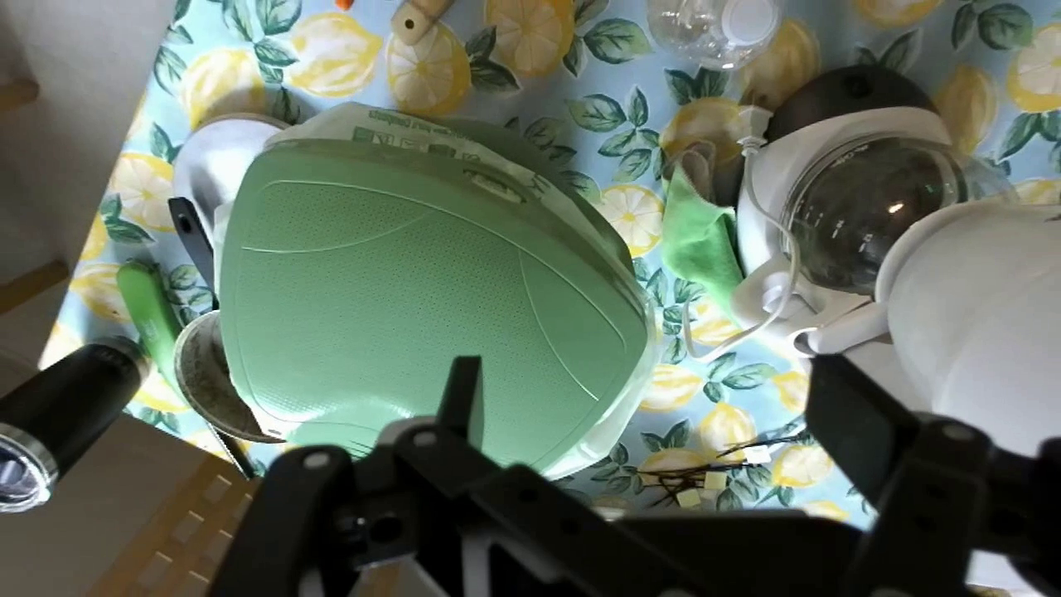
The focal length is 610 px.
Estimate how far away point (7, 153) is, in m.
1.277
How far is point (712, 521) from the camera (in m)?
0.095
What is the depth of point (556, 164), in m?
0.559
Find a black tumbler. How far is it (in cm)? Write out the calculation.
Position in the image: (66, 414)
Edge pixels: (18, 387), (90, 447)
Size in pixels = √((90 - 18)² + (447 - 387)²) = 94 px
Physical size ≈ 8.3 cm
Distance from the camera = focal length × physical size / size in pixels = 610 × 8.3 / 94 = 53.9 cm
